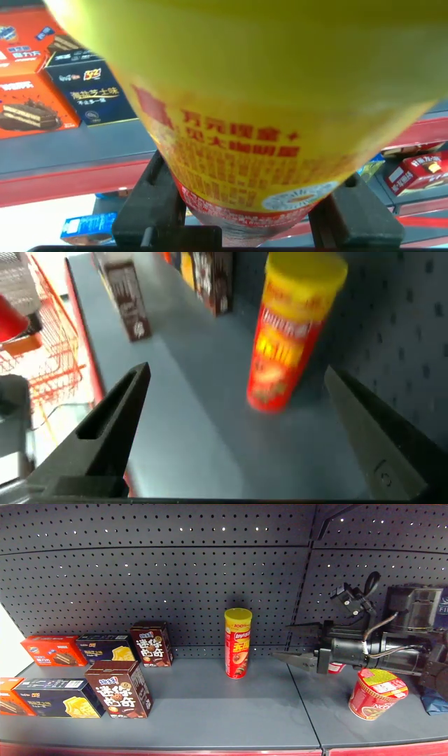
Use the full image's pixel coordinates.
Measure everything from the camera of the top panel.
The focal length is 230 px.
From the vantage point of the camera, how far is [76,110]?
30.8 cm

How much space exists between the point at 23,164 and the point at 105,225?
0.305 meters

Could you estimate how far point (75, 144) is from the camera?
1.030 feet

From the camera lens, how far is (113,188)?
0.310 metres

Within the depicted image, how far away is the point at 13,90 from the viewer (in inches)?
10.84

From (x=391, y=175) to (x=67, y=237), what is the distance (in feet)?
2.842

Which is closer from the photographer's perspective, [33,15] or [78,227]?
[33,15]

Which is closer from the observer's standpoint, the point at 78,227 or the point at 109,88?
the point at 109,88

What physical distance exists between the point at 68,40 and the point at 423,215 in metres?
1.037

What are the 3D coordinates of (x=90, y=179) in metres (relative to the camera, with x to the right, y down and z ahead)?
(-0.174, 0.068, 0.299)

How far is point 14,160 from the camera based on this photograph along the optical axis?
11.76 inches

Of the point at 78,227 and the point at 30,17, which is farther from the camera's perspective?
the point at 78,227

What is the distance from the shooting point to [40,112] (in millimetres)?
304

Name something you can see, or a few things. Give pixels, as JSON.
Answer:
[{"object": "yellow canister", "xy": [266, 91]}]

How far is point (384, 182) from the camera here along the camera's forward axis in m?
0.690

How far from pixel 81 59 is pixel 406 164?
2.517 feet

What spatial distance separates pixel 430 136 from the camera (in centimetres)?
34.4

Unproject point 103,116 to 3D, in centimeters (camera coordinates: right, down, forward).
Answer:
(-17.0, -1.5, 32.3)
